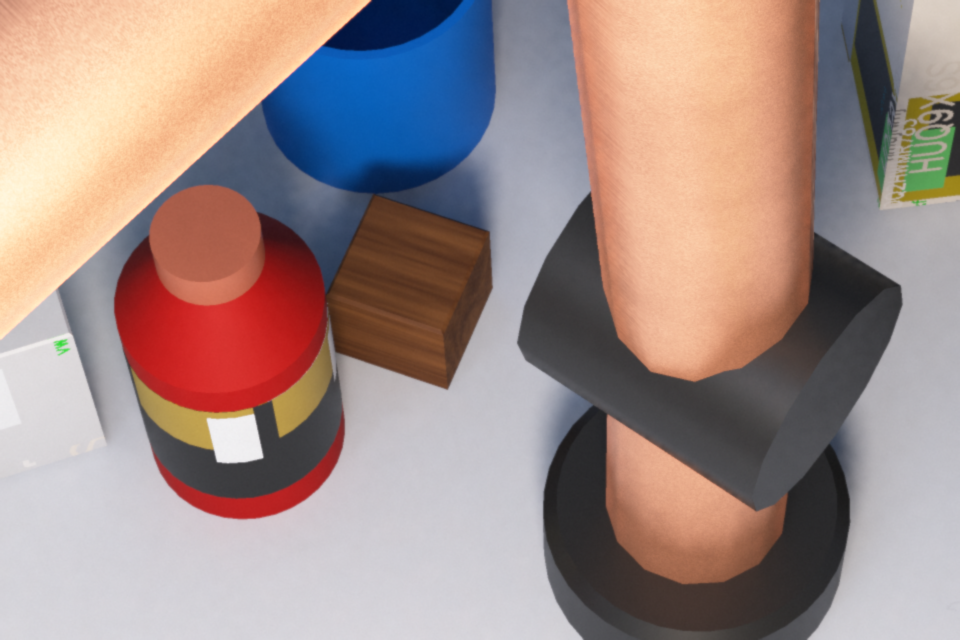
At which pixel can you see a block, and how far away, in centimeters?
[410, 291], 91.8 centimeters

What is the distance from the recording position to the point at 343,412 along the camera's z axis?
3.068 feet

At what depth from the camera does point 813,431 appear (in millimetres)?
786

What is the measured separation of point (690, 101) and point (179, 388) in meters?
0.27

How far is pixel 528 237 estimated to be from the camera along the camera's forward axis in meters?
0.97

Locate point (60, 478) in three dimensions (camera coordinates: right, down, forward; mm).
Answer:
(-126, 48, 934)

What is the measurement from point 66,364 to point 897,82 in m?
0.25

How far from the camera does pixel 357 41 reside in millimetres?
1000

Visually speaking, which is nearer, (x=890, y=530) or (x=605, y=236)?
(x=605, y=236)

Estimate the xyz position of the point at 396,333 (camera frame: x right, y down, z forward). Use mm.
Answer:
(-25, 4, 923)

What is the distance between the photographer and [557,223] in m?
0.97

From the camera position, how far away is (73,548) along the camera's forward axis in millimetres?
923

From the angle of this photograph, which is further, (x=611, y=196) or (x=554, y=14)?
(x=554, y=14)

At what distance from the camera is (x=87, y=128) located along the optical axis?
459 mm

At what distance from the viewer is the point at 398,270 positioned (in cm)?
92.1

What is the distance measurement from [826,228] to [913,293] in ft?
0.11

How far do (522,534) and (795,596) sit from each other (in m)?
0.09

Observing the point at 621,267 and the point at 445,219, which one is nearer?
the point at 621,267
